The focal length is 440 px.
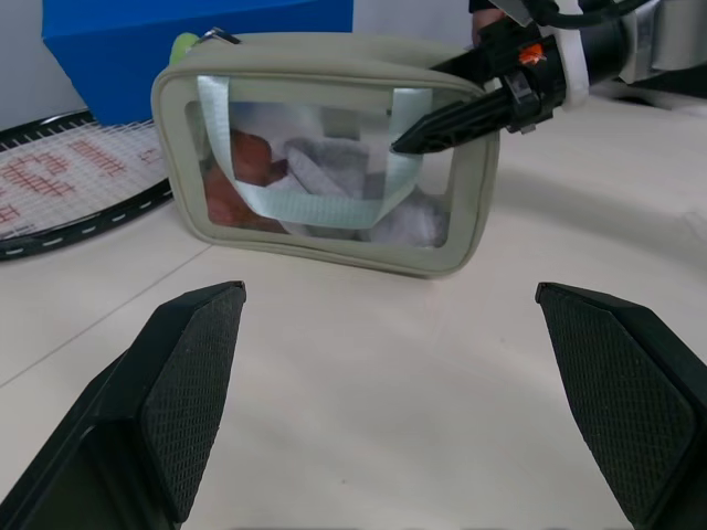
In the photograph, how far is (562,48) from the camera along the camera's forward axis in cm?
23.8

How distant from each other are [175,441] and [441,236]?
27.9 centimetres

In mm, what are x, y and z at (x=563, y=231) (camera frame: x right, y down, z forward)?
(188, -33, 390)

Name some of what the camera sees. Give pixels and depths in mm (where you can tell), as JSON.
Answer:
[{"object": "green plush keychain", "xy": [185, 45]}, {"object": "green pouch", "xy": [326, 166], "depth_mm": 315}]

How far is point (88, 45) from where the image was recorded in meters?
0.427

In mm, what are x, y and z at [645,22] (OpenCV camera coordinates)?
(163, -138, 242)

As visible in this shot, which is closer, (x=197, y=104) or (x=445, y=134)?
(x=445, y=134)

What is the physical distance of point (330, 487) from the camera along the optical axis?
0.754 feet

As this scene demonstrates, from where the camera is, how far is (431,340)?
0.303 metres

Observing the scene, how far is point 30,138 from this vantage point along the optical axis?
18.72 inches

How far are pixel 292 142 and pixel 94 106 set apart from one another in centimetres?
30.3

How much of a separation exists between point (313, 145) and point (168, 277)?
6.15 inches

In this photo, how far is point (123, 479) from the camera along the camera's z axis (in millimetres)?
58

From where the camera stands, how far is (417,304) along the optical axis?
1.077ft

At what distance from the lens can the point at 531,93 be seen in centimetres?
24.2

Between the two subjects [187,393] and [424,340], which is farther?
[424,340]

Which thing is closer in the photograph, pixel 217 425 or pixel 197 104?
pixel 217 425
